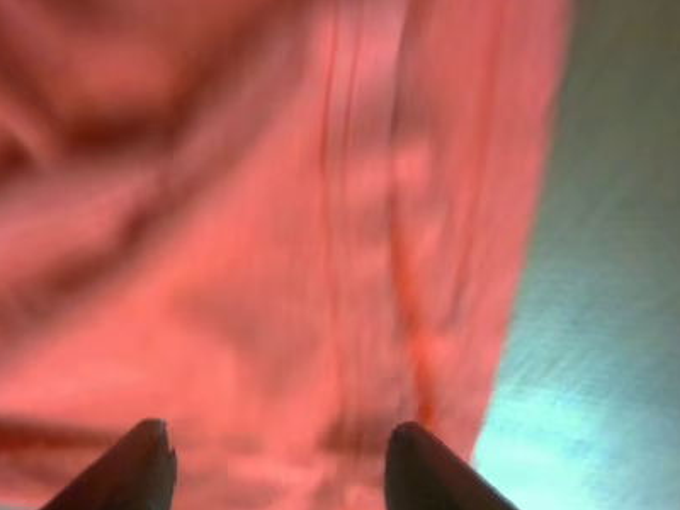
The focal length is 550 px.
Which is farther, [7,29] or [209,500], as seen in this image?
[209,500]

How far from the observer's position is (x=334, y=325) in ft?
0.599

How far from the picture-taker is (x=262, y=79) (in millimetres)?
156

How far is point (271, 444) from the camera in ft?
0.652

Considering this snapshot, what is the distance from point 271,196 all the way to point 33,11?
0.088 meters

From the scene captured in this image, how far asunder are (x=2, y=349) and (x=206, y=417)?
78 mm

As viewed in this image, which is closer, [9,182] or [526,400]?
[9,182]

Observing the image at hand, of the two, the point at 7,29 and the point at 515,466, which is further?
the point at 515,466

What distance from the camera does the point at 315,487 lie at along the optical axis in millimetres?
205

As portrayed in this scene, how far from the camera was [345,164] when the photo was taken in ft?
0.540

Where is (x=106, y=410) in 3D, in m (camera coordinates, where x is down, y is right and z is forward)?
(0.057, -0.086, 0.194)

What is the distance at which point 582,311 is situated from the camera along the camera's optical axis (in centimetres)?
18.1

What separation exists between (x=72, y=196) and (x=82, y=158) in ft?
0.043

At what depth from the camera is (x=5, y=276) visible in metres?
0.176

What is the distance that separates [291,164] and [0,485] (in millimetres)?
175

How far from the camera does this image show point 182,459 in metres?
0.201

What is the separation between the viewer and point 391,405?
0.193 meters

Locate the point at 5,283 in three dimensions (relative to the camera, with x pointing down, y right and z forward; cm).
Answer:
(1.0, -11.5, 17.7)

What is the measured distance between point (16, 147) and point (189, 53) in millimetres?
64

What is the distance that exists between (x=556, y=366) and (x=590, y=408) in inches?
0.81

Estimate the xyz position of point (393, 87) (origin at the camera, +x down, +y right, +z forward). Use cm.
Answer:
(-4.7, 1.5, 15.8)
